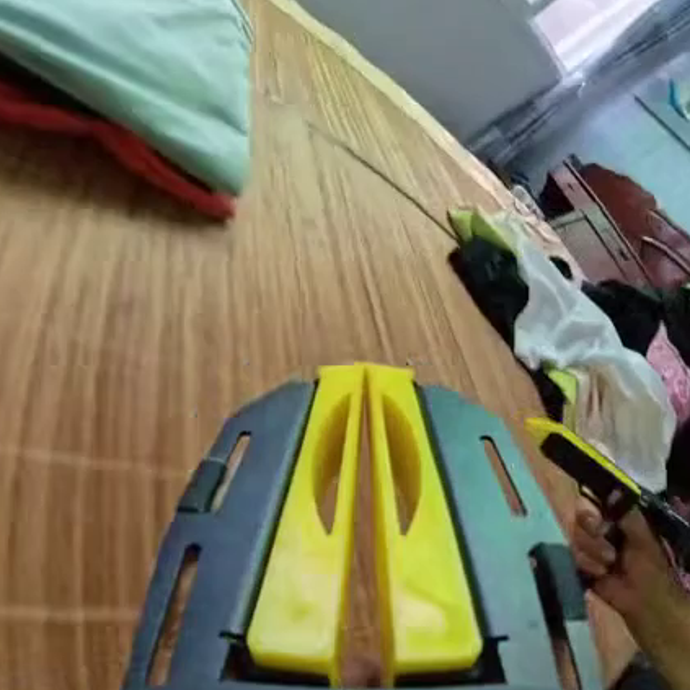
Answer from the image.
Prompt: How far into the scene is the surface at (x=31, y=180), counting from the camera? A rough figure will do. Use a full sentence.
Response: The distance from the camera to the surface at (x=31, y=180) is 26 cm.

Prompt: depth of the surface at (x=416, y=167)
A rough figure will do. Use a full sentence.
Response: Relative to the camera, the surface at (x=416, y=167) sits at a depth of 101 cm.

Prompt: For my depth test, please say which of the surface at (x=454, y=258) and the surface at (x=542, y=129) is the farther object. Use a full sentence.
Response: Checking the surface at (x=454, y=258) against the surface at (x=542, y=129), the farther from the camera turns out to be the surface at (x=542, y=129).

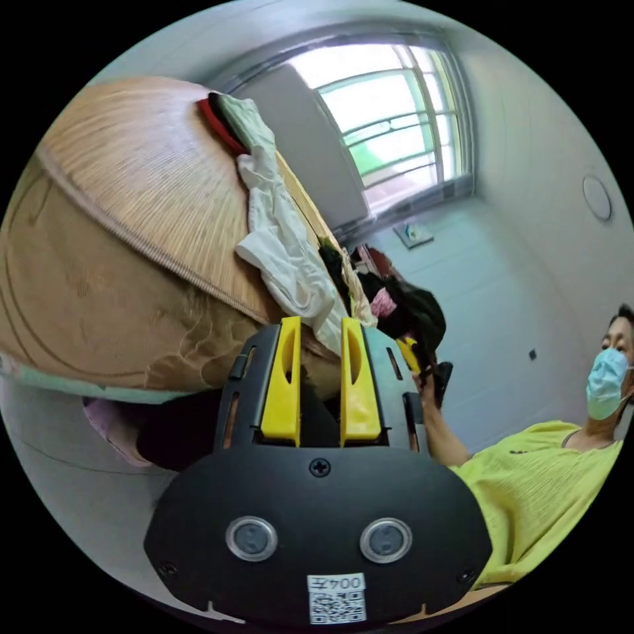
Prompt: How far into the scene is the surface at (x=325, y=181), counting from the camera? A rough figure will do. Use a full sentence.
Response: The distance from the camera to the surface at (x=325, y=181) is 211 cm.

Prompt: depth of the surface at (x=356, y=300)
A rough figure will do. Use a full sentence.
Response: Relative to the camera, the surface at (x=356, y=300) sits at a depth of 105 cm.

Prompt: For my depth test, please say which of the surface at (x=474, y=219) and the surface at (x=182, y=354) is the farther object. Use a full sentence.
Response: Checking the surface at (x=474, y=219) against the surface at (x=182, y=354), the farther from the camera turns out to be the surface at (x=474, y=219).

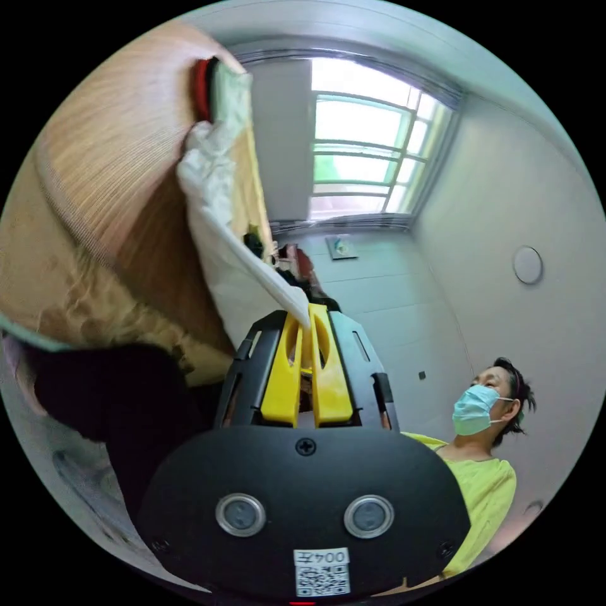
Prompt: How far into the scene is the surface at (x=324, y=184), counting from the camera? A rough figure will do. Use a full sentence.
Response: The distance from the camera to the surface at (x=324, y=184) is 240 cm.

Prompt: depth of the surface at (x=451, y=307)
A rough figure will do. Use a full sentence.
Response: Relative to the camera, the surface at (x=451, y=307) sits at a depth of 246 cm.

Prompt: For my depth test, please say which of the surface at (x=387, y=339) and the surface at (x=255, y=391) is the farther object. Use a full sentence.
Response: Checking the surface at (x=387, y=339) against the surface at (x=255, y=391), the farther from the camera turns out to be the surface at (x=387, y=339).

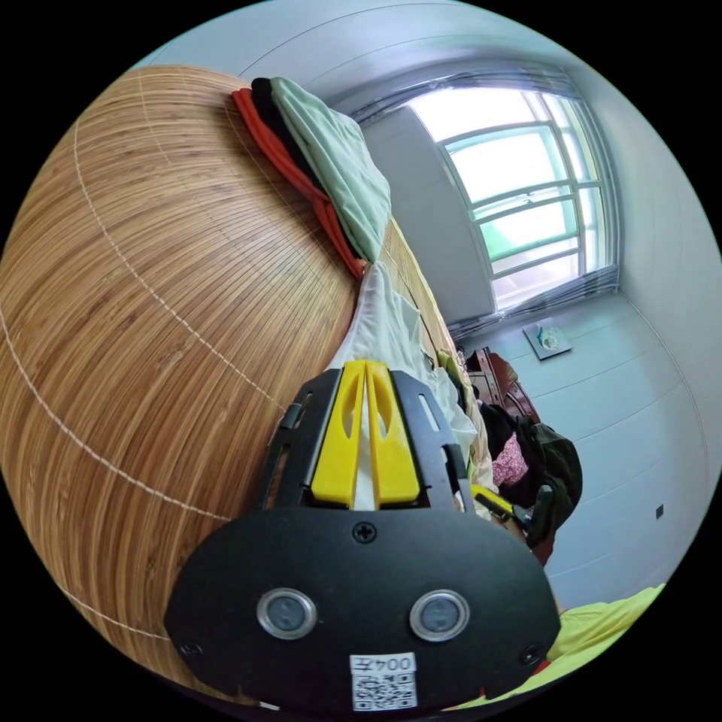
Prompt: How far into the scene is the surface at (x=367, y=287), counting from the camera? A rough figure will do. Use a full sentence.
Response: The distance from the camera to the surface at (x=367, y=287) is 27 cm.

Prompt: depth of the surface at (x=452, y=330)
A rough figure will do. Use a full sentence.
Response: Relative to the camera, the surface at (x=452, y=330) sits at a depth of 263 cm.

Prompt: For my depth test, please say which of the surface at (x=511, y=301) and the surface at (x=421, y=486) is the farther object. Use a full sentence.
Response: Checking the surface at (x=511, y=301) against the surface at (x=421, y=486), the farther from the camera turns out to be the surface at (x=511, y=301).

